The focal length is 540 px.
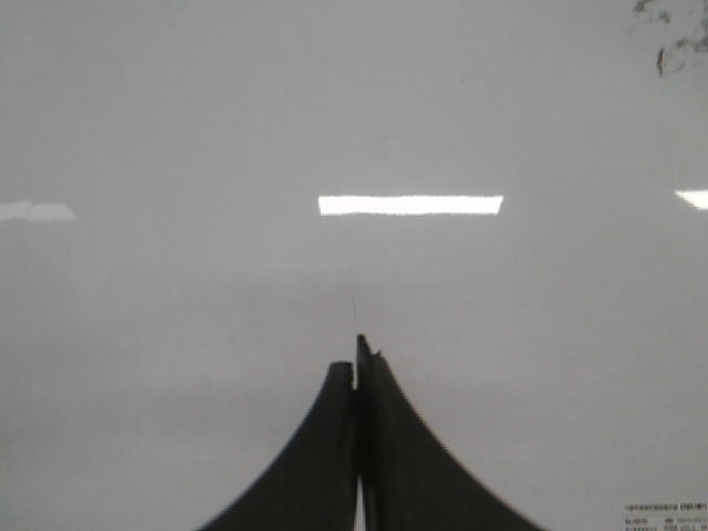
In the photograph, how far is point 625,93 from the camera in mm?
310

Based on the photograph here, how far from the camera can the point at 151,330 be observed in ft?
1.05

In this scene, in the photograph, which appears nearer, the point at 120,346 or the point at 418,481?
the point at 418,481

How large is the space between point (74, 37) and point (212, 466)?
0.26 metres

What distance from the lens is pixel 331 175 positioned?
312 millimetres

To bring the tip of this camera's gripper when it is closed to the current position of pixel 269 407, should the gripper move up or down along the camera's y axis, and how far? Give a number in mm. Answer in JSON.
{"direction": "down", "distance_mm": 58}

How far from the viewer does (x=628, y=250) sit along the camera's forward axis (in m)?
0.31

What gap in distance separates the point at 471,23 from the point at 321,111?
0.321 ft

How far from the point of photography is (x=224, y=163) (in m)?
0.31

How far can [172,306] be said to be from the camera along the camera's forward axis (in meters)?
0.32

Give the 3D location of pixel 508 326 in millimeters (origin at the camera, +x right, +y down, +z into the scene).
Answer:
(90, 42, 312)

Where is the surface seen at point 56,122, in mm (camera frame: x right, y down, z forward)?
(-170, -76, 318)

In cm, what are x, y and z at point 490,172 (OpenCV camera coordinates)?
(8.0, -4.6, 31.0)

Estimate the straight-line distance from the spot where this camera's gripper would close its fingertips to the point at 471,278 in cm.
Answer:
20.7

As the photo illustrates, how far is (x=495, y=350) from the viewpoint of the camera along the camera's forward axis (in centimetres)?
31.2

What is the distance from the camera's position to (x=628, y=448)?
1.025ft

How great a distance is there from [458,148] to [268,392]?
178 mm

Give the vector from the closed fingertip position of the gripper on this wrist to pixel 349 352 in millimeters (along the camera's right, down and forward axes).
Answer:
(-4, 26, 198)

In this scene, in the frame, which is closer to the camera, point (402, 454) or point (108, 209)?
point (402, 454)

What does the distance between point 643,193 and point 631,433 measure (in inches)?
5.36

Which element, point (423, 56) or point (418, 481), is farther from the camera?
point (423, 56)

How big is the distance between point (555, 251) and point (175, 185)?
0.22 metres

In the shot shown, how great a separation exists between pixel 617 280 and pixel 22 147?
1.150ft

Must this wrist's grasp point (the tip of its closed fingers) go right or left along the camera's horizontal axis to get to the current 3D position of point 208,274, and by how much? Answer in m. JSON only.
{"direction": "left", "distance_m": 0.085}

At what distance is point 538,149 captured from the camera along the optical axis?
310 millimetres
